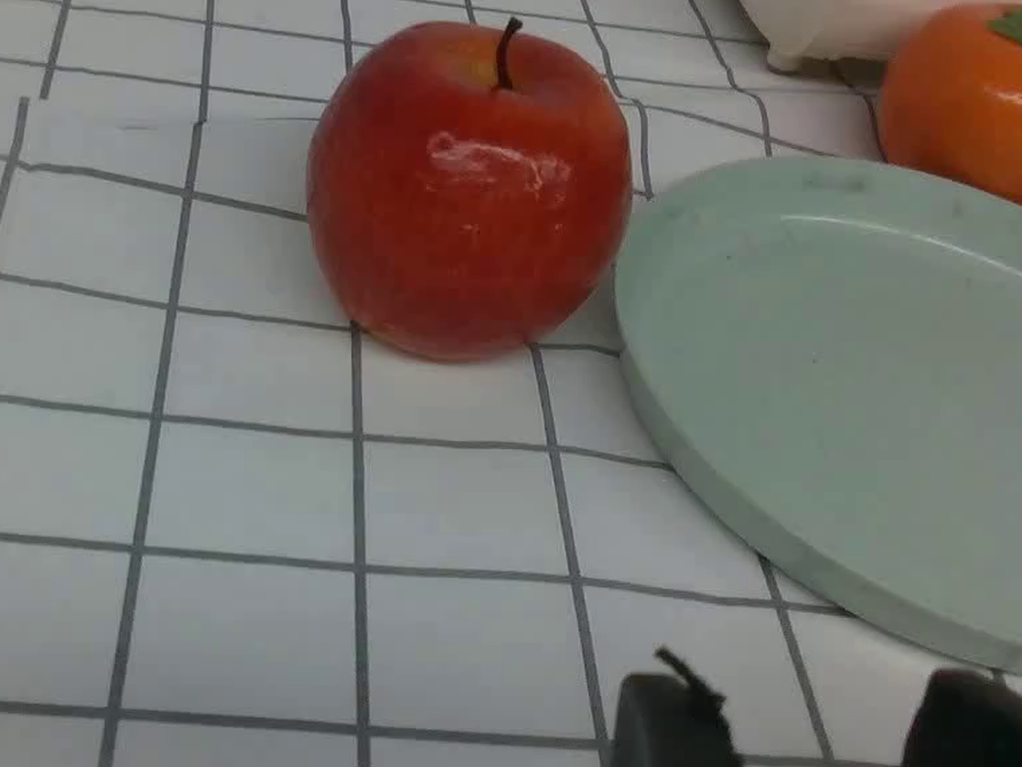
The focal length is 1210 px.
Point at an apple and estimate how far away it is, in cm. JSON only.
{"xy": [470, 189], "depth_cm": 26.1}
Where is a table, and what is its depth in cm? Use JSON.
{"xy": [141, 559], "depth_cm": 24.9}
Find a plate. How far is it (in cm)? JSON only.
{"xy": [881, 398], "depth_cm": 31.5}
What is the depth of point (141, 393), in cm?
28.1
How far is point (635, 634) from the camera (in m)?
0.257
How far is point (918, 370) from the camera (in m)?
0.326
